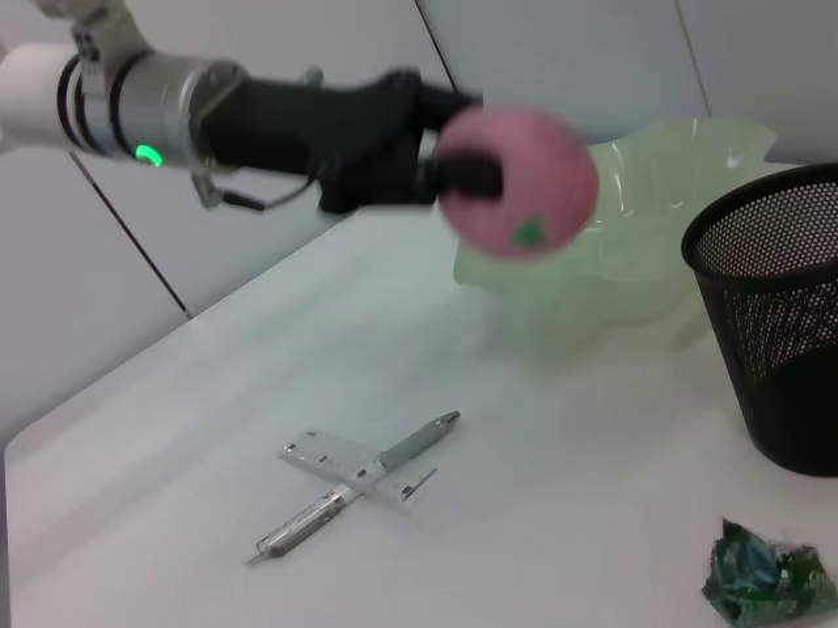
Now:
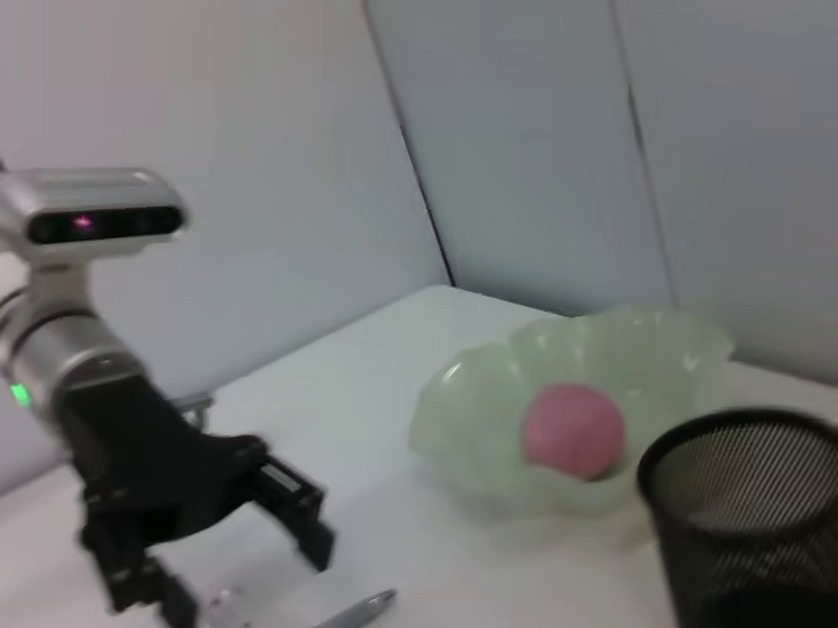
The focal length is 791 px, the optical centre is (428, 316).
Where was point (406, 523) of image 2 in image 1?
[460, 357]
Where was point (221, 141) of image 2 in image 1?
[228, 16]
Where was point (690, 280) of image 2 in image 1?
[727, 85]
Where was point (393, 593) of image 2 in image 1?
[456, 414]
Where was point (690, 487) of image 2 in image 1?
[739, 258]
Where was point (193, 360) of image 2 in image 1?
[234, 246]
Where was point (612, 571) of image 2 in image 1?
[666, 366]
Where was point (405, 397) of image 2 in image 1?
[446, 249]
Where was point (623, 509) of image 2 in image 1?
[674, 312]
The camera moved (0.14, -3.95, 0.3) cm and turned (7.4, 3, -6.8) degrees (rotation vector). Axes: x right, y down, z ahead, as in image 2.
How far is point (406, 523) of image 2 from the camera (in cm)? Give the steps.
In image 1: (460, 357)
Lens distortion: small
With the camera's turn undone = (460, 357) rotated by (-7.4, -3, 6.8) degrees = (407, 462)
Disparity in y = 462 − 523 = -61 px
Pixels from centre = 462 − 316 = 146 px
Depth = (focal length × move down − pixels from centre × move ahead) ÷ disparity = (791 × (-3.95) − 146 × 0.3) ÷ (-61) = (-3124.45 − 43.8) ÷ (-61) = -3168.25 ÷ (-61) = 51.9 cm
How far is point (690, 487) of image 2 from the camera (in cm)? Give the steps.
In image 1: (739, 258)
Lens distortion: small
With the camera's turn undone = (739, 258) rotated by (-7.4, -3, 6.8) degrees = (691, 394)
Disparity in y = 394 − 487 = -93 px
Pixels from centre = 394 − 316 = 78 px
Depth = (focal length × move down − pixels from centre × move ahead) ÷ disparity = (791 × (-3.95) − 78 × 0.3) ÷ (-93) = (-3124.45 − 23.4) ÷ (-93) = -3147.85 ÷ (-93) = 33.8 cm
